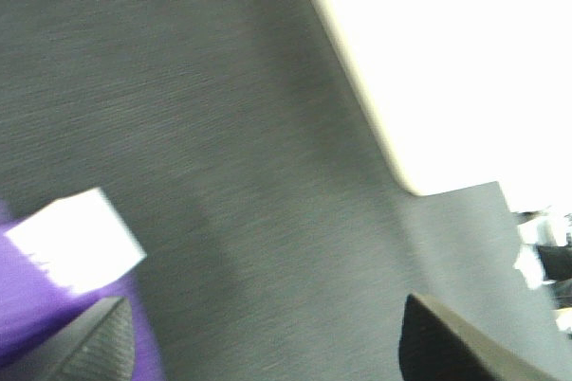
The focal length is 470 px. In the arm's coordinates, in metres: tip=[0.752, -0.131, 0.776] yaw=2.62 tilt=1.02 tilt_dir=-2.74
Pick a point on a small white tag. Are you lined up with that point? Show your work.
Small white tag: at (74, 239)
Going straight down, the gripper lands at: (165, 342)
Error right in the picture ≈ -0.034 m
Error up in the picture ≈ 0.028 m
Picture right, in the arm's axes = (cos(yaw), sin(yaw)) = (cos(2.62), sin(2.62)) = (-0.867, 0.498)
Picture up, in the arm's axes = (-sin(yaw), cos(yaw)) = (-0.498, -0.867)
Move = error right × picture right + error up × picture up = -0.034 × (-0.867, 0.498) + 0.028 × (-0.498, -0.867) = (0.016, -0.041) m
Goal = tip + move = (0.752, -0.131) + (0.016, -0.041) = (0.768, -0.172) m
Length of the move = √(0.016² + (-0.041)²) = 0.044 m
Lined up (within 0.02 m)? 0.044 ≥ 0.02, so no
